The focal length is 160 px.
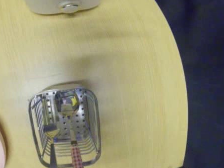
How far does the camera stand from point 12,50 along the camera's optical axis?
228 millimetres

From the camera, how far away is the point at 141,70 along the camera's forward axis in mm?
287

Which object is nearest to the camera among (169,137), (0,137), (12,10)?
(0,137)

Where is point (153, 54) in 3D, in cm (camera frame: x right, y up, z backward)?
(8.1, 6.7, -29.6)

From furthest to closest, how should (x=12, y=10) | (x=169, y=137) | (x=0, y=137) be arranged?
(x=169, y=137) → (x=12, y=10) → (x=0, y=137)

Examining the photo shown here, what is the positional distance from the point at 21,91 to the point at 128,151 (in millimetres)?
233

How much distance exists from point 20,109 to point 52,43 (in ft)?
0.459

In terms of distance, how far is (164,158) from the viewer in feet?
0.994

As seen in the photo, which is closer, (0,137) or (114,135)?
(0,137)

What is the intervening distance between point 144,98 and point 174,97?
7.1 cm

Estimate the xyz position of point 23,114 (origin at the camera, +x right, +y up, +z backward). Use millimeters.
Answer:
(-148, -55, -235)

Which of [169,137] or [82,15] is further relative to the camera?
[169,137]

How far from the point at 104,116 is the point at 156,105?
104 millimetres

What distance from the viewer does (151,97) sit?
291mm

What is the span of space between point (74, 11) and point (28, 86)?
0.167 meters

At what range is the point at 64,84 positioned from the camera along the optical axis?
249 millimetres

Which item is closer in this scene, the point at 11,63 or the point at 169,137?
the point at 11,63

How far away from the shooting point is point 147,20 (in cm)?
29.8

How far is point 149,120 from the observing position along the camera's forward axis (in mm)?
289

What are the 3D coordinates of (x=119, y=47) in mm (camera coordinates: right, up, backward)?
(17, 75, -279)

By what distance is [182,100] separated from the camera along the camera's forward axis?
31.1cm

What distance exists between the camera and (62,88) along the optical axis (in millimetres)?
216

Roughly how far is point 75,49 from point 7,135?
0.692 feet
